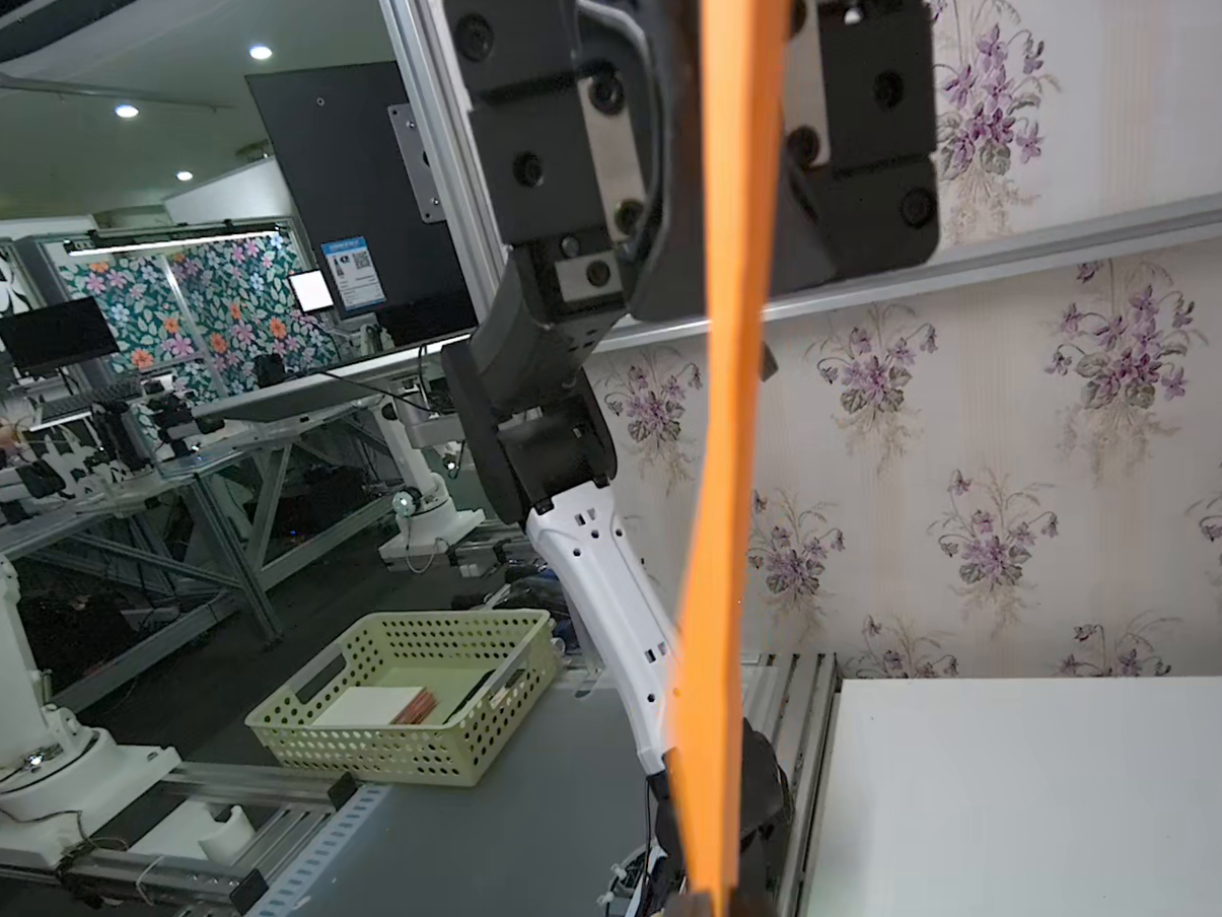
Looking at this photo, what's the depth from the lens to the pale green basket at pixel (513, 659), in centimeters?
76.1 cm
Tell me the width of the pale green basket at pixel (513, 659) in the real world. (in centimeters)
31.9 cm
